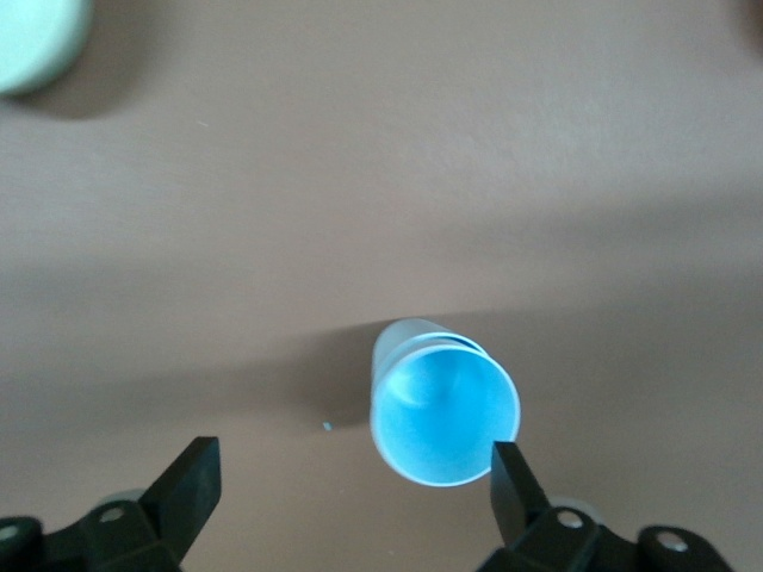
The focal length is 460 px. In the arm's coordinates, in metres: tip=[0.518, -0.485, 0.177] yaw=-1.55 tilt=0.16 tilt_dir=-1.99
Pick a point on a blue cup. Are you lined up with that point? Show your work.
Blue cup: at (444, 398)
Going straight down, the gripper lands at: (335, 337)
Error right in the picture ≈ 0.072 m
Error up in the picture ≈ -0.040 m
Picture right, in the arm's axes = (cos(yaw), sin(yaw)) = (cos(-1.55), sin(-1.55)) = (0.021, -1.000)
Picture up, in the arm's axes = (-sin(yaw), cos(yaw)) = (1.000, 0.021)
Move = error right × picture right + error up × picture up = 0.072 × (0.021, -1.000) + (-0.040) × (1.000, 0.021) = (-0.038, -0.073) m
Target = tip + move = (0.518, -0.485) + (-0.038, -0.073) = (0.480, -0.558) m
Distance to move = √((-0.038)² + (-0.073)²) = 0.082 m
Lined up (within 0.02 m)? 0.082 ≥ 0.02, so no
